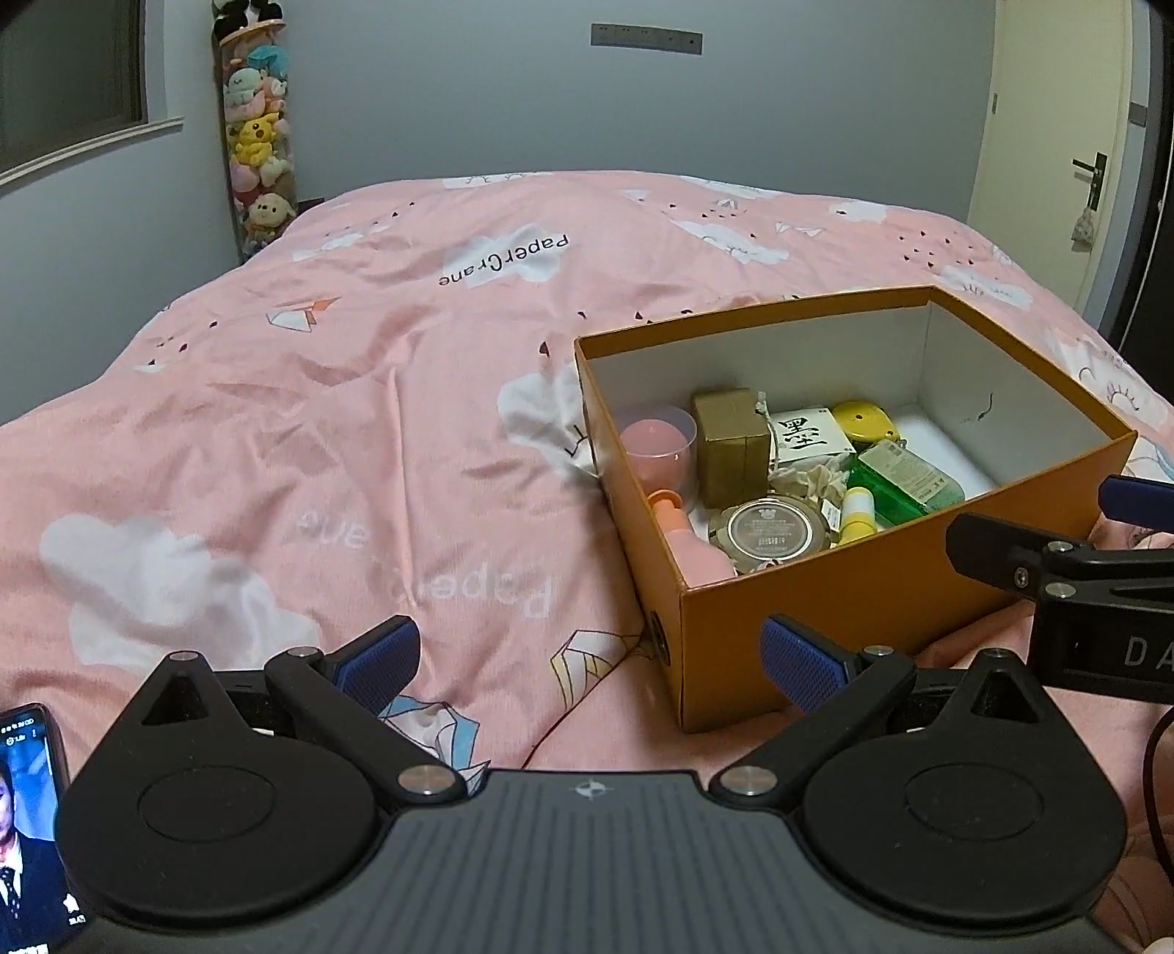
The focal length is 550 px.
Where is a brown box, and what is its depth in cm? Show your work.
Pixel: (731, 448)
Endpoints: (697, 452), (770, 446)
Apparent span = √((770 - 697)² + (452 - 446)²) = 73 px
True span ≈ 4.8 cm
Depth = focal length · true span / apparent span = 550 · 4.8 / 73 = 36.2 cm
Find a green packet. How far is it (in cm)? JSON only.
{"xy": [910, 478], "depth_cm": 32.0}
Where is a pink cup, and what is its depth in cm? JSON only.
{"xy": [659, 446], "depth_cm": 35.0}
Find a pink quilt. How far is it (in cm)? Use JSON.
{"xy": [331, 412], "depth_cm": 34.6}
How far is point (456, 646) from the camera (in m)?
0.268
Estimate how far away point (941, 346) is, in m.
0.369
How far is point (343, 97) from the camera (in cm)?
155.3
